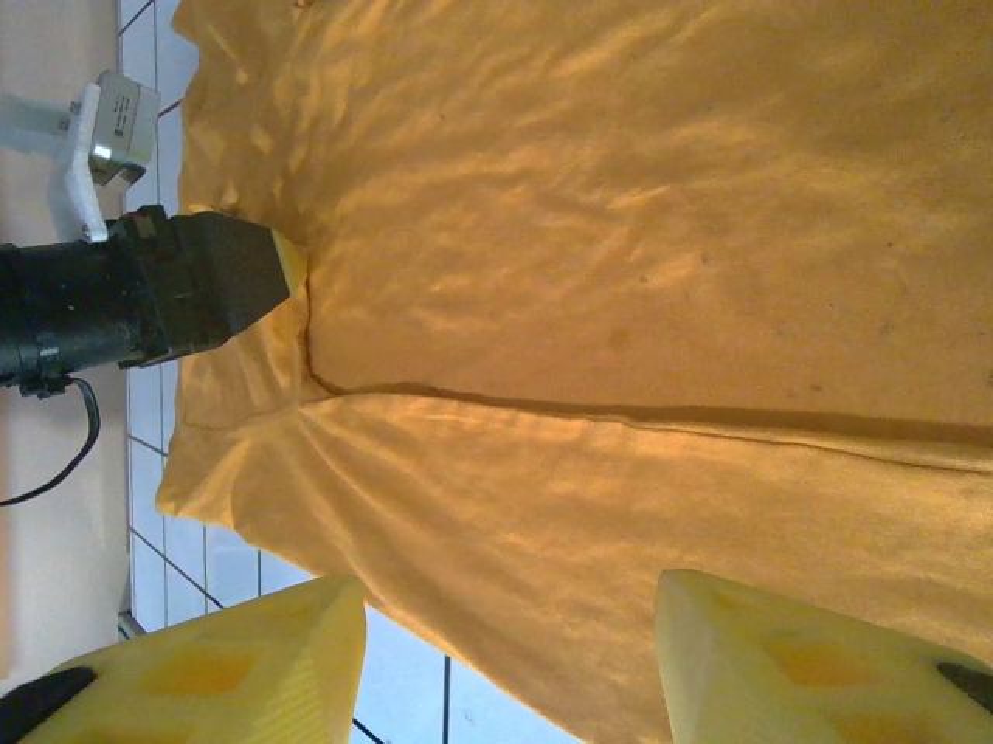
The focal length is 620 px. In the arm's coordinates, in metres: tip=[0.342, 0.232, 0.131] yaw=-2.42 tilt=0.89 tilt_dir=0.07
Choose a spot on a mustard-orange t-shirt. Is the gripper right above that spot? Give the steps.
Mustard-orange t-shirt: at (621, 233)
Going straight down, the gripper lands at: (788, 500)
Offset right in the image ≈ -0.050 m
Offset up in the image ≈ 0.085 m
Image right, in the arm's axes = (cos(yaw), sin(yaw)) = (cos(-2.42), sin(-2.42)) = (-0.751, -0.661)
Image up, in the arm's axes = (-sin(yaw), cos(yaw)) = (0.661, -0.751)
Move = offset right × image right + offset up × image up = -0.050 × (-0.751, -0.661) + 0.085 × (0.661, -0.751) = (0.094, -0.031) m
New position = tip + move = (0.342, 0.232) + (0.094, -0.031) = (0.436, 0.201) m
Distance to move = √(0.094² + (-0.031)²) = 0.099 m
Lined up (within 0.02 m)? 0.099 ≥ 0.02, so no
